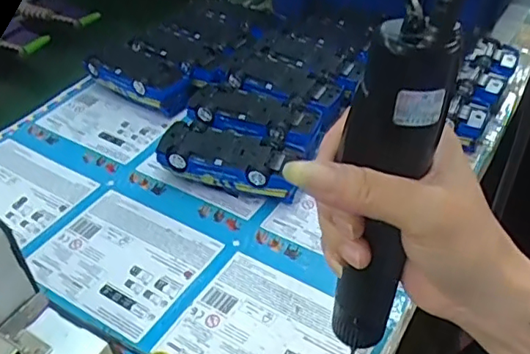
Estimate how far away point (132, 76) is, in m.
0.597
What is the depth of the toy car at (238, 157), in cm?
50.8
